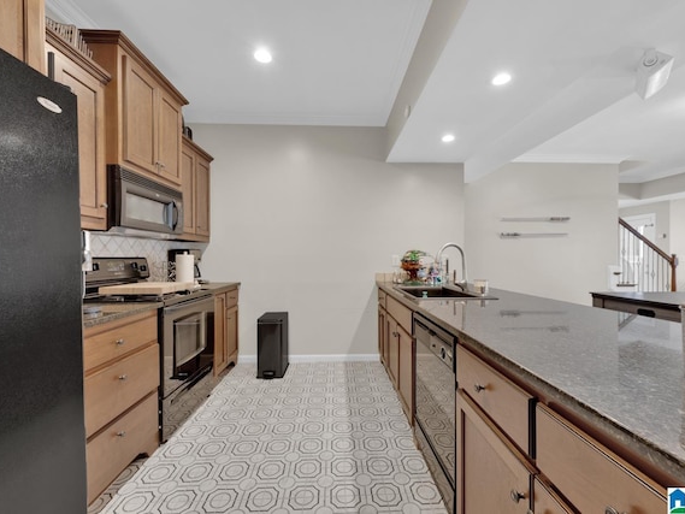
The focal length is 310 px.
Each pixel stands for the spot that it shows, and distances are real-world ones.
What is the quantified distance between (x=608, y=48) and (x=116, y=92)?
2.71m

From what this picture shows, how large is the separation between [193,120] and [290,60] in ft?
5.22

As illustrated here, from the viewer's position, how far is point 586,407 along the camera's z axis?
537 mm

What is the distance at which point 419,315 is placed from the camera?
5.71 feet

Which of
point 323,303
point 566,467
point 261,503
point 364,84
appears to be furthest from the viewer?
point 323,303

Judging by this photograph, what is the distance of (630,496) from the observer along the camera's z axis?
0.47 metres

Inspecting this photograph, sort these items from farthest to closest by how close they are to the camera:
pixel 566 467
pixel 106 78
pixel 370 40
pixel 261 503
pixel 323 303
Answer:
1. pixel 323 303
2. pixel 370 40
3. pixel 106 78
4. pixel 261 503
5. pixel 566 467

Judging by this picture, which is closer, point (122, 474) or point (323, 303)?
point (122, 474)

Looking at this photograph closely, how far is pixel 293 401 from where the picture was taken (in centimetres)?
257

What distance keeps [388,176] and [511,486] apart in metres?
3.18

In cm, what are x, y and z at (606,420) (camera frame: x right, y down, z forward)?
(43, 27, 50)

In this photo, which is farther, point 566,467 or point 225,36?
point 225,36

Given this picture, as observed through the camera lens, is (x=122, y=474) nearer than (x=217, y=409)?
Yes

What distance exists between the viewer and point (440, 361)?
4.49ft

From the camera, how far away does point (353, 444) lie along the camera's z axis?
1.96 meters

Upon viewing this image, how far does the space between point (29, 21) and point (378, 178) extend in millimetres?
2915

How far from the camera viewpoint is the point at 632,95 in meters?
2.85

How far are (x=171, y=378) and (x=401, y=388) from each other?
5.07 ft

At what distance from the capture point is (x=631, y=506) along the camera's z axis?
470 mm

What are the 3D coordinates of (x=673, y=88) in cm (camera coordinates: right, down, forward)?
(296, -151, 273)

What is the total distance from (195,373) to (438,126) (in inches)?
107

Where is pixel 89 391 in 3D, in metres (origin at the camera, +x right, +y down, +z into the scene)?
(-1.10, 0.59, 1.40)

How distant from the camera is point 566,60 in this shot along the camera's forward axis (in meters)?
1.63
